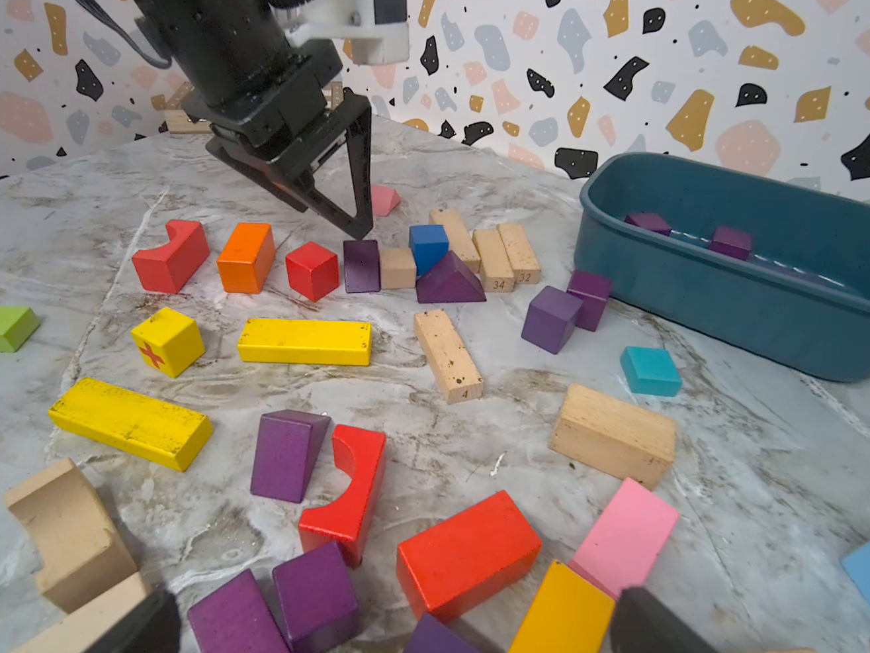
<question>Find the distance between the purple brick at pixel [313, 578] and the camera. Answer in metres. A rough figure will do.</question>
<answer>0.18</answer>
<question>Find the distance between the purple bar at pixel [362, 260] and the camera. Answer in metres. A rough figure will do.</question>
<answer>0.37</answer>
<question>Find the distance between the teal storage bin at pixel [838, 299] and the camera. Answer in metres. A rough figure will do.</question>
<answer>0.27</answer>
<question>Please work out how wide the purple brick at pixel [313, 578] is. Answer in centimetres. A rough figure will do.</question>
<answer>3</answer>
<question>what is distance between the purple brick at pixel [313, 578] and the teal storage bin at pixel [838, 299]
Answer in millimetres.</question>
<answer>338</answer>
